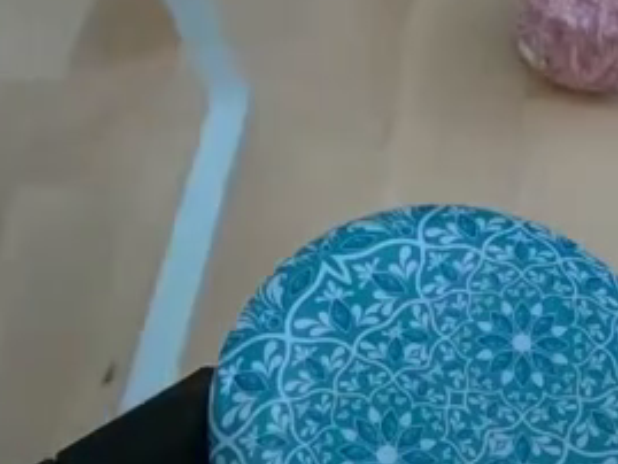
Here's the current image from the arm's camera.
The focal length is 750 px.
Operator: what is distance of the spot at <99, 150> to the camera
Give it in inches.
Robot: Somewhere near 11.8 inches.
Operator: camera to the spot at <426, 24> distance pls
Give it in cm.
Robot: 30.3 centimeters.
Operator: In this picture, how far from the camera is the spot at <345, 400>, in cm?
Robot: The spot at <345, 400> sits about 8.5 centimeters away.
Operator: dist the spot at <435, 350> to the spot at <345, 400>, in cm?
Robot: Just about 1.2 centimeters.
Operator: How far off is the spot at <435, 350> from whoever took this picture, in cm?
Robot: Somewhere near 8.7 centimeters.
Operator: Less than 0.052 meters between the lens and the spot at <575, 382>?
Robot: no
